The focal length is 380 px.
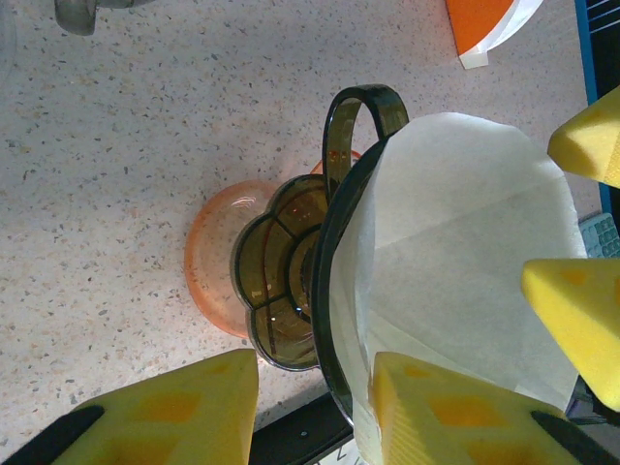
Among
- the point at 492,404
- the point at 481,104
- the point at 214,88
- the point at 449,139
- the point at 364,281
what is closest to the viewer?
the point at 492,404

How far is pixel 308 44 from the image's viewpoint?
0.292 m

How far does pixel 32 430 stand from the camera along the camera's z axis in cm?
19.2

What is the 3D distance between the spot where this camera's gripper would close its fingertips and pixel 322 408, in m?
0.205

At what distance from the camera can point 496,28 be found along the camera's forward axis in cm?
35.8

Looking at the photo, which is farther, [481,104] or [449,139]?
[481,104]

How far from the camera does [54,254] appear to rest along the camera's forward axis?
199 mm

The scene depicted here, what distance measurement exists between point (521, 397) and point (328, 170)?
0.291 feet

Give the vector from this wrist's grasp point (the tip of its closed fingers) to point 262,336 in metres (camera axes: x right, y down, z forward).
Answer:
(-0.022, 0.012, 0.072)

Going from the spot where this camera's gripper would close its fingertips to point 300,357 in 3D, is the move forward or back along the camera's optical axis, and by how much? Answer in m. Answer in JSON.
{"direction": "forward", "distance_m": 0.080}

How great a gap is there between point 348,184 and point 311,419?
8.81 inches

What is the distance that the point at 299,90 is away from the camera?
0.939 feet

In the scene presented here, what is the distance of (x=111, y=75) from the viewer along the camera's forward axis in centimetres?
21.7

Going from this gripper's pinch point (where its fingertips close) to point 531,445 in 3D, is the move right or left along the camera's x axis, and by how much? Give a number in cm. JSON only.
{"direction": "right", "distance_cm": 3.1}

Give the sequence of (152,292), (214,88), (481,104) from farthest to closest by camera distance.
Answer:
(481,104), (214,88), (152,292)

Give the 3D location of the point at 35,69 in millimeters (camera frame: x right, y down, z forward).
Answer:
(-145, -86, 197)

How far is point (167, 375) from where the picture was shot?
0.244ft

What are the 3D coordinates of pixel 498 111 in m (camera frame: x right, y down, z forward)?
(0.217, -0.138, 0.431)

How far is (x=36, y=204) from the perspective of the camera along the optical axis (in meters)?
0.196

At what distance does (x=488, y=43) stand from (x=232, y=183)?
0.308 metres

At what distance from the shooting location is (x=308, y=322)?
17.8 cm

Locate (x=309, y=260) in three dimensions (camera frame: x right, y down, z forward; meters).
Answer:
(0.000, 0.013, 0.175)

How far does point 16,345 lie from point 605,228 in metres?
0.685

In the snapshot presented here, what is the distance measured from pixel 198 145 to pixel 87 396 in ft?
0.522

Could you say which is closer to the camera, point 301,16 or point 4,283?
point 4,283
